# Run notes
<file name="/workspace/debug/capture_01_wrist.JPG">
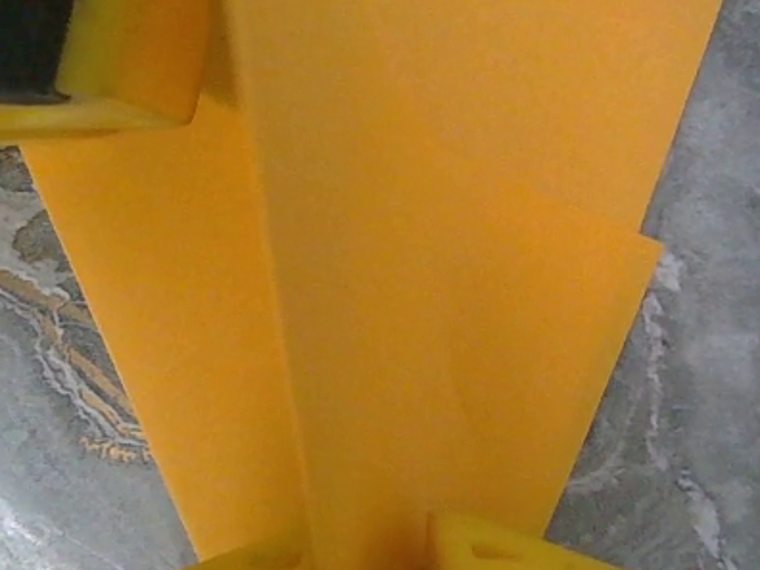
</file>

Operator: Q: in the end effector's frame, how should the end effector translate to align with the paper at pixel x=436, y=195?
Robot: Right 6 mm, then up 39 mm
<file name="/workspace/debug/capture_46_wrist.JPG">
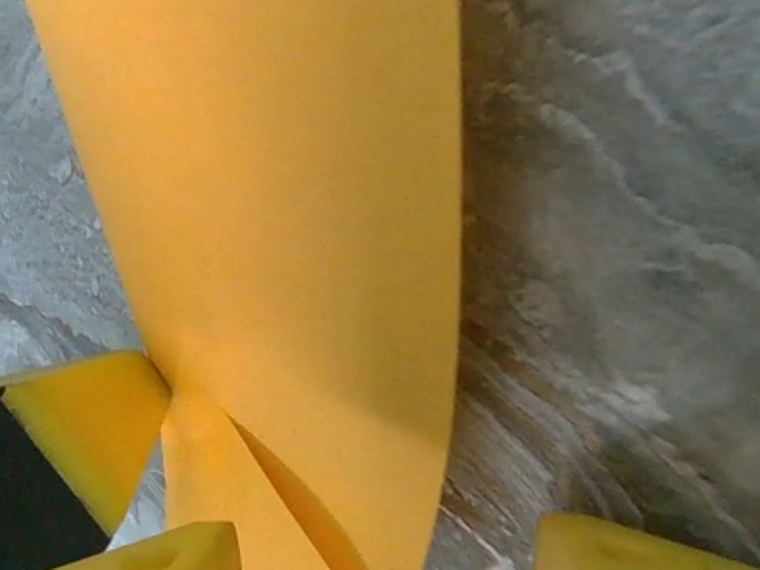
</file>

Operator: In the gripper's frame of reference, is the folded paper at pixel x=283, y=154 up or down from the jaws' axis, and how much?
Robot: Up 42 mm
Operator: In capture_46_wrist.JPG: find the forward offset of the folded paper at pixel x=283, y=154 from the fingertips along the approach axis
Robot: 31 mm
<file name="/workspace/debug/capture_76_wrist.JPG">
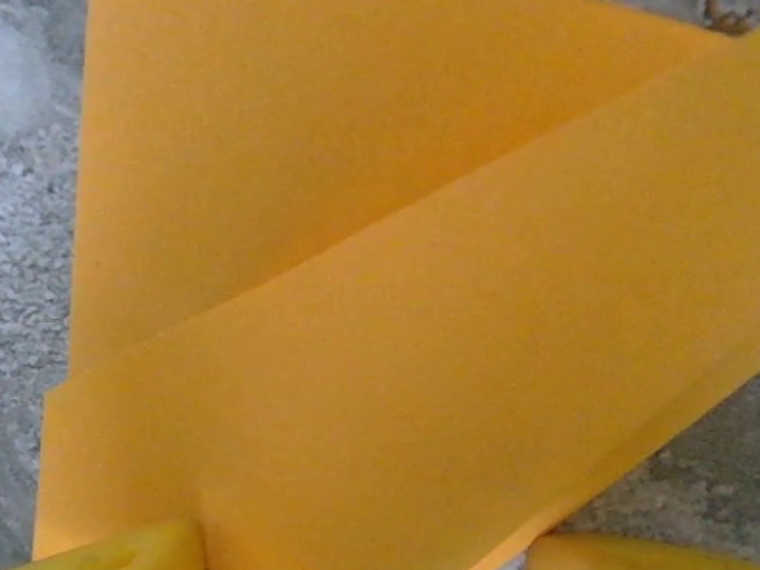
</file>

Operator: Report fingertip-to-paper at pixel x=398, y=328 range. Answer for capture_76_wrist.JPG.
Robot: 33 mm
